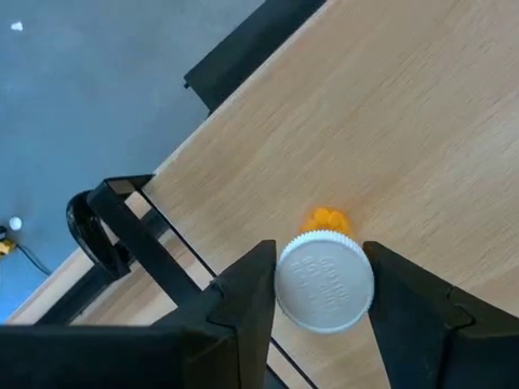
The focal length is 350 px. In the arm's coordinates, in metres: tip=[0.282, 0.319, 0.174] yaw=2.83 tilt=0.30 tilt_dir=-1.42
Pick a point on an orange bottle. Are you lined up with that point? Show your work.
Orange bottle: at (322, 280)
Spot straight below the gripper: (325, 258)
Offset right in the image ≈ 0.000 m
Offset up in the image ≈ -0.001 m
Image right, in the arm's axes = (cos(yaw), sin(yaw)) = (cos(2.83), sin(2.83)) = (-0.952, 0.307)
Image up, in the arm's axes = (-sin(yaw), cos(yaw)) = (-0.307, -0.952)
Move = offset right × image right + offset up × image up = 0.000 × (-0.952, 0.307) + (-0.001) × (-0.307, -0.952) = (0.000, 0.001) m
Target = tip + move = (0.282, 0.319) + (0.000, 0.001) = (0.282, 0.320) m
Length of the move = √(0.000² + 0.001²) = 0.001 m
Lined up (within 0.02 m)? 0.001 < 0.02, so yes
